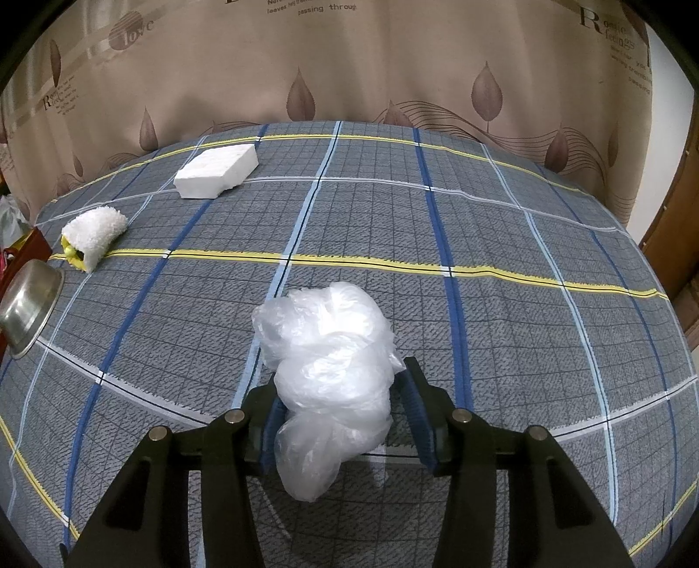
Prompt: From this vantage point, how far off is the plastic bag at <328, 354>?
Response: 8.9 cm

Prompt: Can you tell how far the surface at <431, 101> is from the camera?
Response: 29.3 cm

Prompt: distance from camera to the surface at <301, 185>?
Response: 23.4 cm

